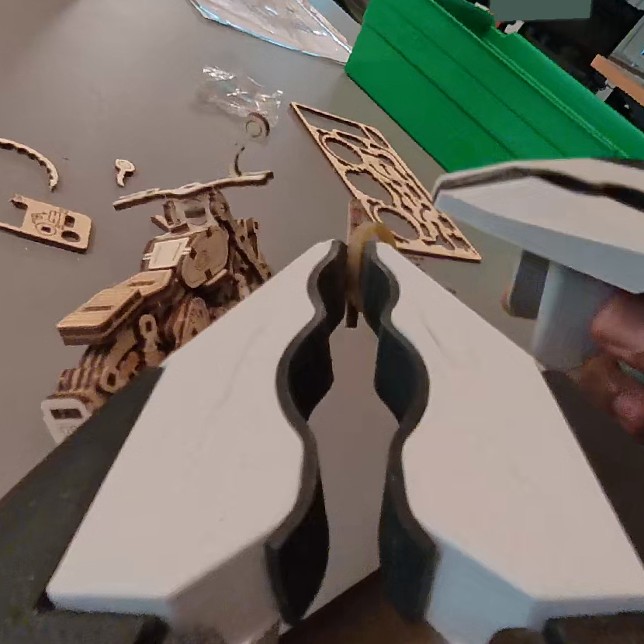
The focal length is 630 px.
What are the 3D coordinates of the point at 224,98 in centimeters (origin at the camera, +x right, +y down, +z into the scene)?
(-6.2, -15.1, 41.9)

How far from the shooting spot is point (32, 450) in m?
0.186

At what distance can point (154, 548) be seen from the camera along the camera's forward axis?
71 mm

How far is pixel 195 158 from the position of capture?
0.350 metres

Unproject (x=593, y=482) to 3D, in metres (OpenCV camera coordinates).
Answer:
(0.034, 0.020, 0.075)

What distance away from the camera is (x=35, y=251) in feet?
0.797

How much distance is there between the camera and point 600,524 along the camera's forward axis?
7.0 cm

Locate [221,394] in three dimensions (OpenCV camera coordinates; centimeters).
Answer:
(-1.4, 1.0, 9.2)

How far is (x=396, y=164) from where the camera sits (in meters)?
0.489

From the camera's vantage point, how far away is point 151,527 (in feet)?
0.241

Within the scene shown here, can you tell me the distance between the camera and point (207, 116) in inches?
15.55

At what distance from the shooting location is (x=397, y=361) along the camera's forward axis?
0.103 m
